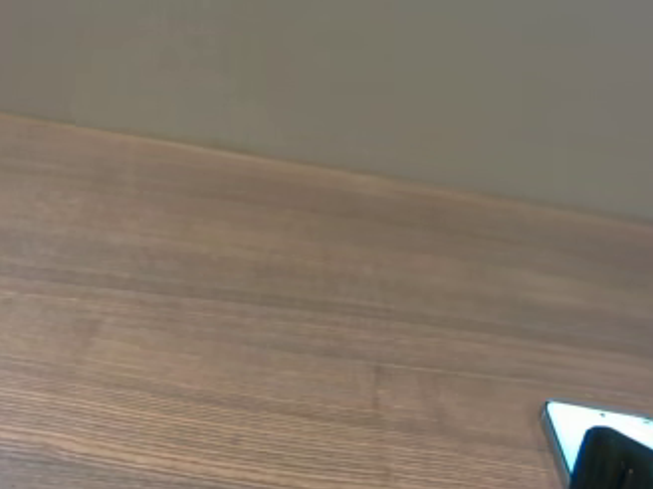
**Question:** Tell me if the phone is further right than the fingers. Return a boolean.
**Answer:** True

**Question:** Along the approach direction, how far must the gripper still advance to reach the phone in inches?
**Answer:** 8.3

